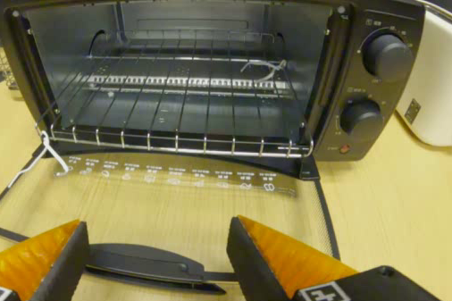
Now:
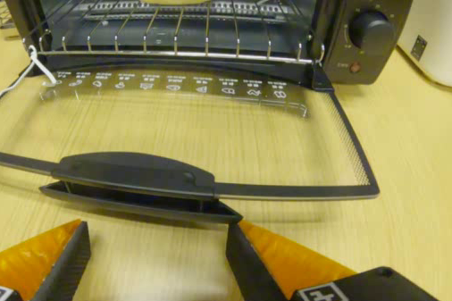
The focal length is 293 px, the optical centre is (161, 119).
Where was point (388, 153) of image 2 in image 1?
[369, 227]
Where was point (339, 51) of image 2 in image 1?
[330, 137]
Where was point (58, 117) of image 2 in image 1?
[69, 193]
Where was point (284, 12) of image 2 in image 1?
[281, 88]
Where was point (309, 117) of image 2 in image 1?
[296, 198]
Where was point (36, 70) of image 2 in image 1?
[48, 154]
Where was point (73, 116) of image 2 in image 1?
[82, 196]
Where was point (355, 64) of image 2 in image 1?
[344, 147]
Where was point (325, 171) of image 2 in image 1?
hidden
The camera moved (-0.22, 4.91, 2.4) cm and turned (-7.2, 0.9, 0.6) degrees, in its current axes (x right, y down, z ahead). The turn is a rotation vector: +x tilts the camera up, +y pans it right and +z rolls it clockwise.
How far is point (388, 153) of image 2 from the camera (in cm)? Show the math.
Match in image 1: (369, 227)
Lens distortion: too large to triangulate
Estimated depth: about 17.8 cm
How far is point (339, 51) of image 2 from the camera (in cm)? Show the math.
Match in image 1: (330, 137)
Lens distortion: too large to triangulate
Estimated depth: about 19.2 cm
